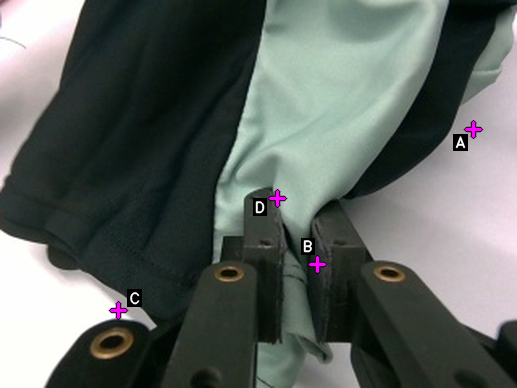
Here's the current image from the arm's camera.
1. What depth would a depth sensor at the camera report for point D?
~0.103 m.
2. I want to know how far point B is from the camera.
~0.084 m.
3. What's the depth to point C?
~0.158 m.
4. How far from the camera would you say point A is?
~0.162 m.
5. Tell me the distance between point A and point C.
~0.183 m.
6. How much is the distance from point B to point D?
~0.027 m.
